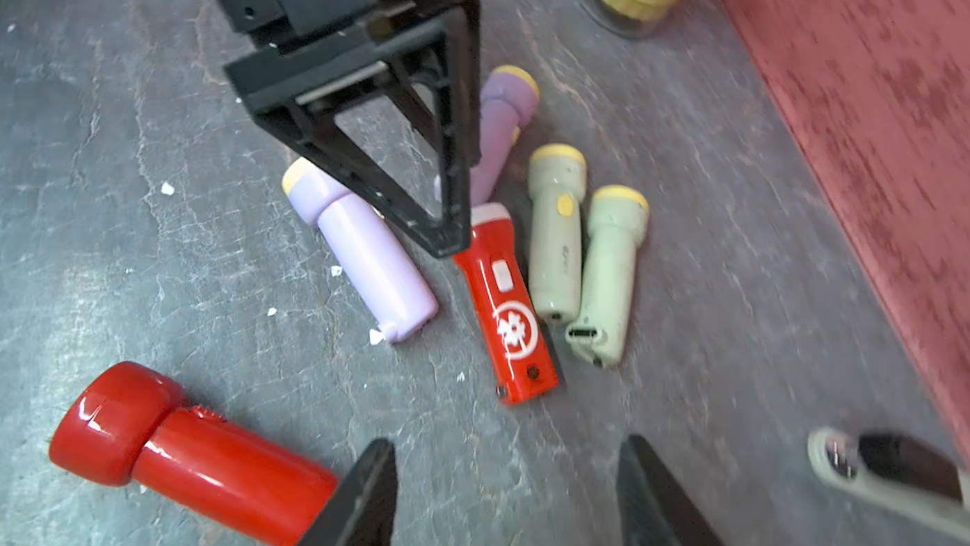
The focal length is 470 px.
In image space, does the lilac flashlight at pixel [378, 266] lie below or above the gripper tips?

Above

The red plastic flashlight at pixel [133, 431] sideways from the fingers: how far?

16 centimetres left

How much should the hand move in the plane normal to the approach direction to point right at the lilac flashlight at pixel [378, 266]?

7 centimetres left; 7 centimetres down

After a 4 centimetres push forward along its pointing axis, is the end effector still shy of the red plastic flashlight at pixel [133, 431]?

Yes

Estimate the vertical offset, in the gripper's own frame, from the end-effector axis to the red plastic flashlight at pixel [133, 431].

9 centimetres down

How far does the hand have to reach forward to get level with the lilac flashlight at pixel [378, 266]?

~18 centimetres

